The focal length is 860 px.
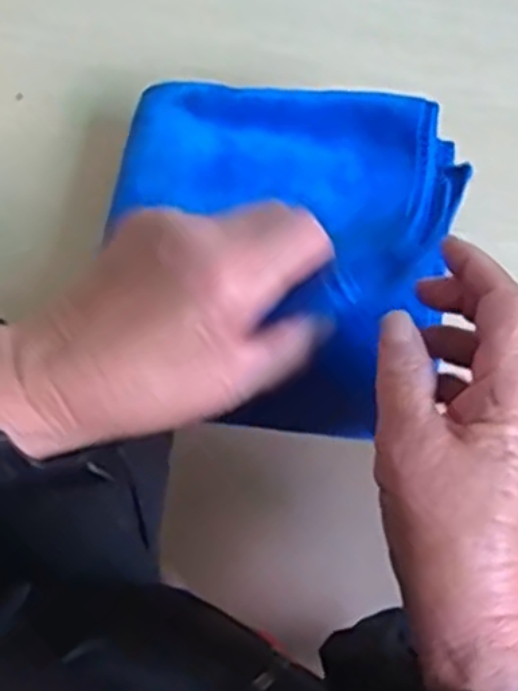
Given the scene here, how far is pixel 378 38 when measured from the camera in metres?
0.502

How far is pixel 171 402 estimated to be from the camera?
1.050 ft

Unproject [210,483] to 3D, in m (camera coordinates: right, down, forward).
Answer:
(-0.057, 0.165, 1.034)

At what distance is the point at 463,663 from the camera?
10.38 inches

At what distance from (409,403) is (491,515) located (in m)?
0.045

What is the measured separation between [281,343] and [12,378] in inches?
3.95

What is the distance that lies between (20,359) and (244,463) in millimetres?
730

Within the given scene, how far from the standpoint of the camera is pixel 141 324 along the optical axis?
0.307 meters

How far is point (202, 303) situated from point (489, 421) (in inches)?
4.18

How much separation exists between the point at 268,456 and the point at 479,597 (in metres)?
0.766

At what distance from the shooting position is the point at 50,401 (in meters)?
0.312

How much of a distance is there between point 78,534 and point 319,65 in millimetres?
318

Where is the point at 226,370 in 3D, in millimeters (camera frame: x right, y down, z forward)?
(-12, 9, 320)

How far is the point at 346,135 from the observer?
16.68 inches

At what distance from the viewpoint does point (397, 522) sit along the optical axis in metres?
0.281

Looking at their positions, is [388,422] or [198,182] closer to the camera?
[388,422]

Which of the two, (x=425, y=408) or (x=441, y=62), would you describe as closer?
(x=425, y=408)

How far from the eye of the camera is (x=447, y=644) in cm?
26.7

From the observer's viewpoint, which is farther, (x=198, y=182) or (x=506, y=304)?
(x=198, y=182)

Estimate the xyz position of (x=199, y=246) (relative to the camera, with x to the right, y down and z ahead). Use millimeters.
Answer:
(-21, -35, 305)

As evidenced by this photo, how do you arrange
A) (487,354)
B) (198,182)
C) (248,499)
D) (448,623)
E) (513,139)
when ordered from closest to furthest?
(448,623)
(487,354)
(198,182)
(513,139)
(248,499)

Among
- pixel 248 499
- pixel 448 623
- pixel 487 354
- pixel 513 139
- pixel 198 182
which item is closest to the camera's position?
pixel 448 623

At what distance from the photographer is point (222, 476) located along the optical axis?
103.5 cm
